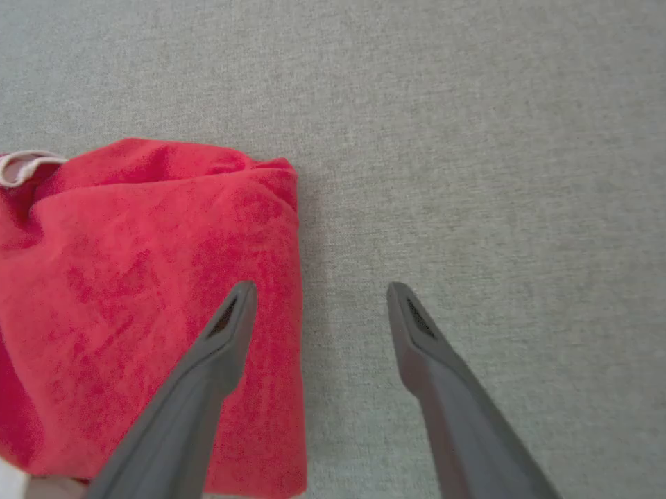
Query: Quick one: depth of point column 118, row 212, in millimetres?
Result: 138 millimetres
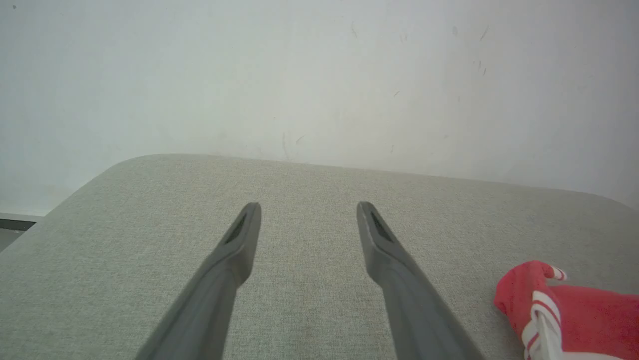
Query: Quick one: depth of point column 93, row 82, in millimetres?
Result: 504 millimetres
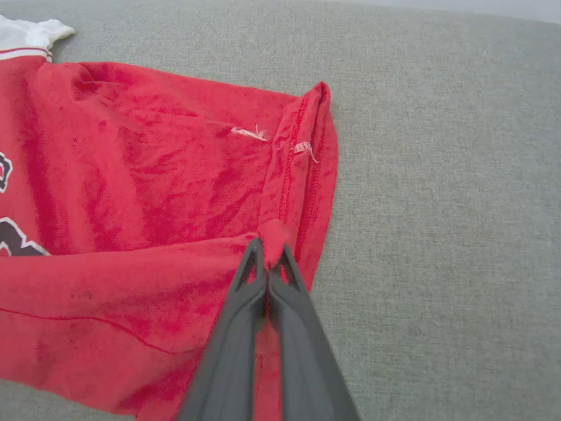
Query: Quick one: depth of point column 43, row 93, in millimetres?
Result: 204 millimetres
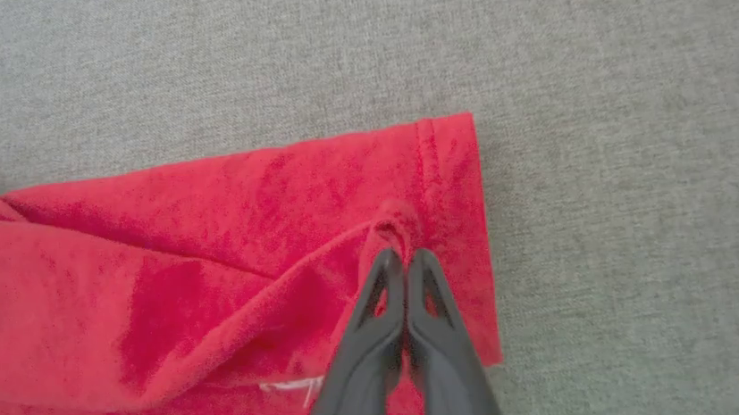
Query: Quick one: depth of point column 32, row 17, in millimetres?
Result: 219 millimetres
